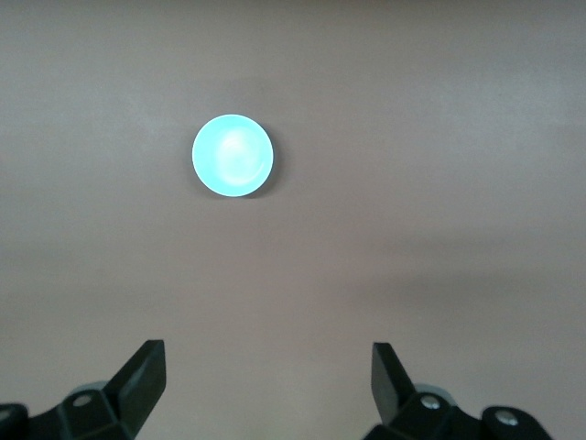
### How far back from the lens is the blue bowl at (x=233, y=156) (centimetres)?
roughly 55.5 centimetres

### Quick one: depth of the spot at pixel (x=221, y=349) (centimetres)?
roughly 61.6 centimetres

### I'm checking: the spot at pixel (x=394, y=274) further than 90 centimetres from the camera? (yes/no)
no

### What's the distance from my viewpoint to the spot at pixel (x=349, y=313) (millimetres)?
roughly 606 millimetres

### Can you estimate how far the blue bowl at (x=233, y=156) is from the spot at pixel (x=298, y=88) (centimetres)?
roughly 14.6 centimetres

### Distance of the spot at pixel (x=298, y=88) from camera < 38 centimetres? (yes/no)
no

